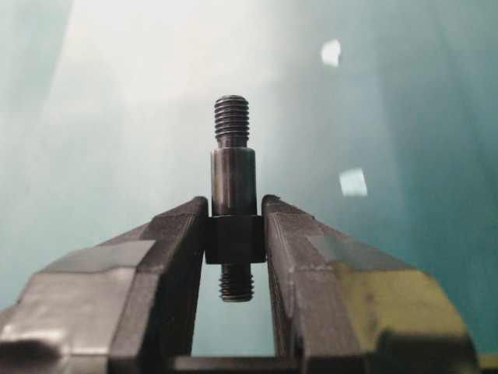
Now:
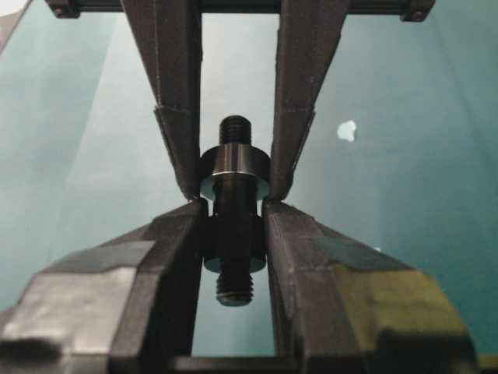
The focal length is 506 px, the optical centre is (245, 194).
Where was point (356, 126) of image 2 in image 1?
[341, 48]
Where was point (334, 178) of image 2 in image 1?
[319, 102]
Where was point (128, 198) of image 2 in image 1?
[107, 129]
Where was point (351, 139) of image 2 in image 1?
[335, 61]
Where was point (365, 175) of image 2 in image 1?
[350, 98]
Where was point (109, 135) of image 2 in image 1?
[85, 65]
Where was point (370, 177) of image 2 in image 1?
[355, 99]
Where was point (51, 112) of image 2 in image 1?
[24, 44]
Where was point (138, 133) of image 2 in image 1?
[116, 63]
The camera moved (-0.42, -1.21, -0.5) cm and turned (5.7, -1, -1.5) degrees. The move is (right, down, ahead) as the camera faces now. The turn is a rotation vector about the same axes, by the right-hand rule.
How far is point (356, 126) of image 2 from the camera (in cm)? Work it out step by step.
In image 1: (341, 48)
Lens distortion: small
Corrected for the turn = (341, 48) rotated by (-5.7, 1, 1.5) degrees = (351, 103)
Shift in y = 103 - 126 = -23 px
Pixels from centre = 103 - 194 = -91 px
Depth = (focal length * move down - pixels from centre * move ahead) / shift = (506 * (-1.21) - (-91) * (-0.5)) / (-23) = (-612.26 - 45.5) / (-23) = -657.76 / (-23) = 28.6 cm
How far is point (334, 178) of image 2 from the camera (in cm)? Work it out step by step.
In image 1: (319, 102)
Lens distortion: small
Corrected for the turn = (319, 102) rotated by (-5.7, 1, 1.5) degrees = (329, 155)
Shift in y = 155 - 178 = -23 px
Pixels from centre = 155 - 194 = -39 px
Depth = (focal length * move down - pixels from centre * move ahead) / shift = (506 * (-1.21) - (-39) * (-0.5)) / (-23) = (-612.26 - 19.5) / (-23) = -631.76 / (-23) = 27.5 cm
